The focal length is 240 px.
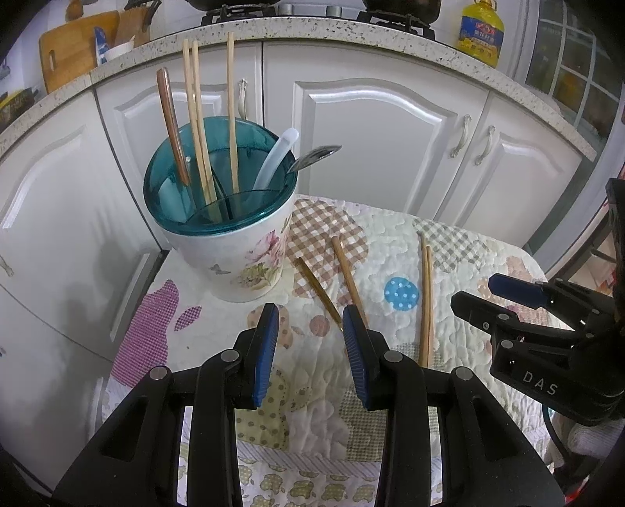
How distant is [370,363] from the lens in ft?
0.253

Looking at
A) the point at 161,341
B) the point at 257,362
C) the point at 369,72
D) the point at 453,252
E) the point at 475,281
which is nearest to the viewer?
the point at 257,362

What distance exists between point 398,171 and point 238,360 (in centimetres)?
52.1

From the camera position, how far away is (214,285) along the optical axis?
0.201m

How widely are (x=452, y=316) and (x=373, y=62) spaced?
0.414 metres

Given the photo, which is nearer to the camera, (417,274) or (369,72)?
(417,274)

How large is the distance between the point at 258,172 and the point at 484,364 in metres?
0.301

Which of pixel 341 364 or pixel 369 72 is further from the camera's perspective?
pixel 369 72

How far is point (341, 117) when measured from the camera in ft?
1.337

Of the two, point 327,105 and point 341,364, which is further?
point 327,105

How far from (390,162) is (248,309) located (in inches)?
16.70

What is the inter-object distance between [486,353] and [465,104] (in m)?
0.443

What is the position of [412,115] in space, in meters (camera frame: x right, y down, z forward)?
(0.201, -0.272, 0.381)

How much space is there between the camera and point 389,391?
0.066m

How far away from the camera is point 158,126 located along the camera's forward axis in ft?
1.373

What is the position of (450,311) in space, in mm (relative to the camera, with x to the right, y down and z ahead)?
(160, 64, 234)

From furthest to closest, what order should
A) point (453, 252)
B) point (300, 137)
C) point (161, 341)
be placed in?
point (300, 137) → point (453, 252) → point (161, 341)

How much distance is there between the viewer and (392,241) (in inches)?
11.49

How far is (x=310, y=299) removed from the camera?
23.8 cm

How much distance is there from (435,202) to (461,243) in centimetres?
29.3

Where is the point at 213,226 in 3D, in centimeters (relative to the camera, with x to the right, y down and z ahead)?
(-5.8, -1.8, 13.7)

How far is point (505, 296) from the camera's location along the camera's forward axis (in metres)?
0.148

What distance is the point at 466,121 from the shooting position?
0.355m
